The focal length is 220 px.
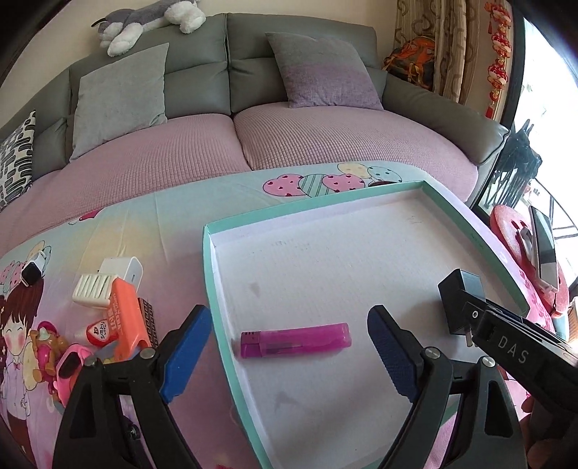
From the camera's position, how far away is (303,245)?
21.6 cm

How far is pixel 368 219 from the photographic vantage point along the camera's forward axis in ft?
0.80

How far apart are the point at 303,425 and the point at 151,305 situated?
0.16 m

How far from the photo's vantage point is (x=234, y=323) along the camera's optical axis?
0.17 meters

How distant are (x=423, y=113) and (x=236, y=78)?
776mm

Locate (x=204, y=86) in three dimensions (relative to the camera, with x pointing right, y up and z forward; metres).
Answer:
(-0.314, 0.610, 0.628)

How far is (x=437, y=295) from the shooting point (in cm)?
17.7

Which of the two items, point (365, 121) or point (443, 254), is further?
point (365, 121)

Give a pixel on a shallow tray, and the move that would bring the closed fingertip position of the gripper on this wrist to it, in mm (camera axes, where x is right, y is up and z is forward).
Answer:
(208, 260), offset (-65, 25, 45)

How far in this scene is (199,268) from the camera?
0.657 ft

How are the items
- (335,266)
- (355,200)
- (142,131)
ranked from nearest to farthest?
(335,266) → (355,200) → (142,131)

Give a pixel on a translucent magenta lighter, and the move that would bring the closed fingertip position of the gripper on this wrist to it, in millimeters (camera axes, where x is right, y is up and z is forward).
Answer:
[295,340], offset (6, -30, 16)

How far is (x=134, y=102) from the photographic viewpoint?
1.554 feet

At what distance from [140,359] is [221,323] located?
0.274 feet

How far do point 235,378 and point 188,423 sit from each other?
0.06m

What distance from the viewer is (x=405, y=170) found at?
1.152ft

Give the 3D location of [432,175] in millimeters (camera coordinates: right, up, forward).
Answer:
(389, 197, 483)

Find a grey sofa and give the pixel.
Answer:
(202, 61)

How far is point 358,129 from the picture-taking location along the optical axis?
479mm

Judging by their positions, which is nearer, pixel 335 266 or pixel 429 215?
pixel 335 266

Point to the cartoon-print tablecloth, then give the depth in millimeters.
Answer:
(173, 216), 247 millimeters
